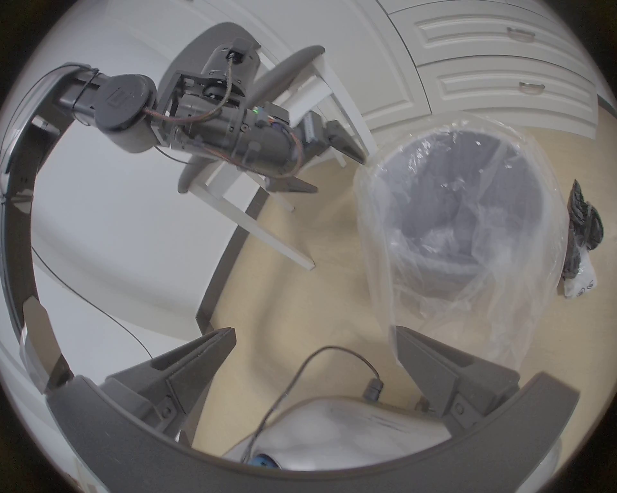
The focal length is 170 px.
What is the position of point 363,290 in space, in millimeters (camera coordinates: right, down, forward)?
(140, 112, 404)

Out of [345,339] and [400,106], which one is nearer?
[345,339]

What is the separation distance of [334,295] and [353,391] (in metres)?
0.248

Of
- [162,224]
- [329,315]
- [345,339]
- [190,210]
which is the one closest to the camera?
[345,339]

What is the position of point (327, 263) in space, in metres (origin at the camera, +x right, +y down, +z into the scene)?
(0.060, 0.052, 0.522)

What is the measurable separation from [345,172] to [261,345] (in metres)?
0.778

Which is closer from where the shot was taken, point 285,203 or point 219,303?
point 285,203

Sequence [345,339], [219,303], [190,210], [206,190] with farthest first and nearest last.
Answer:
[219,303], [190,210], [345,339], [206,190]

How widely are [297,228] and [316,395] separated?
0.602 m

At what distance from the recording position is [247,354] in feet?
1.801

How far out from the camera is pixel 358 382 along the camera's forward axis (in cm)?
29.8

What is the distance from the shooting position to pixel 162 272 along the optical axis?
0.711m

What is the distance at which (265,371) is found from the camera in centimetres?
46.1

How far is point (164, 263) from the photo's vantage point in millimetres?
719

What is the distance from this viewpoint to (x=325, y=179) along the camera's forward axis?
0.773 m

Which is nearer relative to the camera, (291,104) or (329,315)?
(291,104)

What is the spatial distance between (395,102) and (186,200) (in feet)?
3.494

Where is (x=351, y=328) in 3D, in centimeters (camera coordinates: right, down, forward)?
(10.5, 19.9, 37.4)

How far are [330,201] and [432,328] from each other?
0.554m

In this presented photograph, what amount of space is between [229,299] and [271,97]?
0.881m

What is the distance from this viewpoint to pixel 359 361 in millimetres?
322

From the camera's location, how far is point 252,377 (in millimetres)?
481

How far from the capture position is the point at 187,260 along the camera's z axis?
31.72 inches
